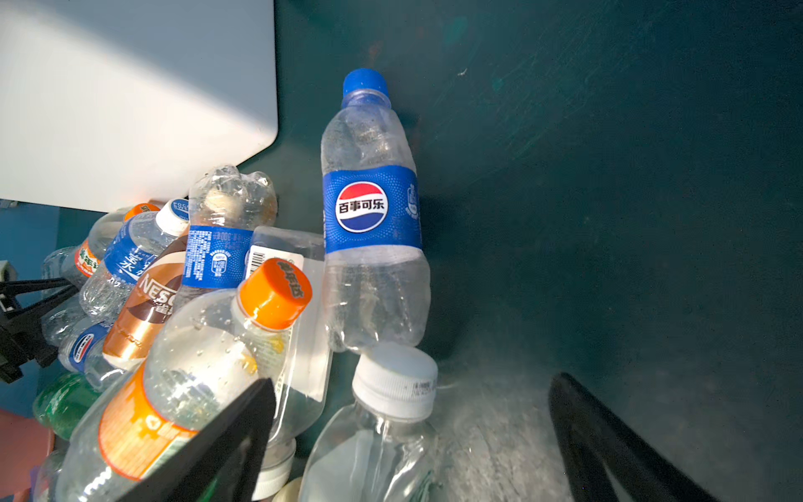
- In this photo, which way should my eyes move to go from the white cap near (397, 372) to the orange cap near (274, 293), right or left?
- left
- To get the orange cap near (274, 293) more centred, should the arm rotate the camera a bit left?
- yes
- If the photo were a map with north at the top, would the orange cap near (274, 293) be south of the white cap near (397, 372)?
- no
